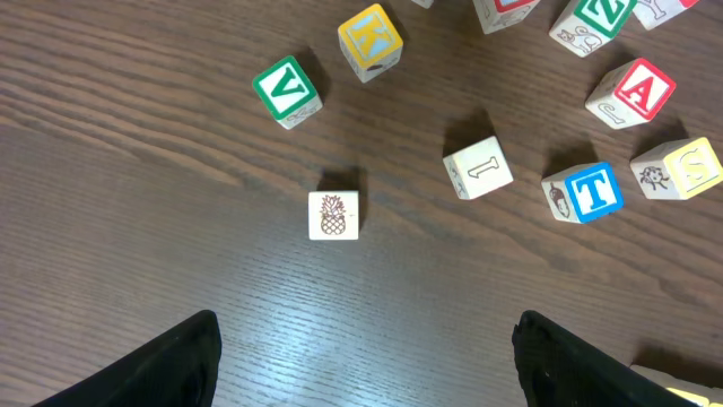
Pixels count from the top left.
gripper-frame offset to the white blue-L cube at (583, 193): 14 centimeters right, 2 centimeters down, 13 centimeters forward
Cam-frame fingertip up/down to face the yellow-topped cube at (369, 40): up
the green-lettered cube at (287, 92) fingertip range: 17 centimeters
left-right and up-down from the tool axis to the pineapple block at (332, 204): 2 centimeters left, 3 centimeters down
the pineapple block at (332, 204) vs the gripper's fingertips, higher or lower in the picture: higher
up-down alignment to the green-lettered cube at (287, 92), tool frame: 4 centimeters up
